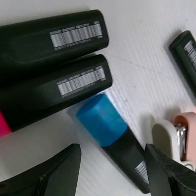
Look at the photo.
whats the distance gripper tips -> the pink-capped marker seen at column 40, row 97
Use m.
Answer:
0.061 metres.
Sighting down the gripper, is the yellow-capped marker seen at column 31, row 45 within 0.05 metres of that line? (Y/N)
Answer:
N.
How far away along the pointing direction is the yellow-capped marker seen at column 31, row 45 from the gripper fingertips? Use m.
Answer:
0.019 metres.
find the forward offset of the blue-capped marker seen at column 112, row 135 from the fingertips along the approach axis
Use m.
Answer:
0.005 metres.
